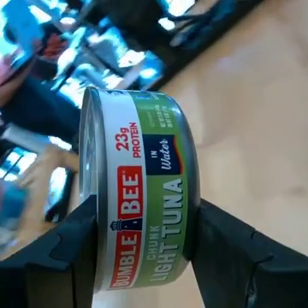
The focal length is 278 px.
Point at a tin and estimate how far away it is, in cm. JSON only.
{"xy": [140, 197], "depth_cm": 8.3}
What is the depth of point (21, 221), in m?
0.313
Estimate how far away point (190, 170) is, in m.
0.089
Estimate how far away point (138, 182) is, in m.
0.084
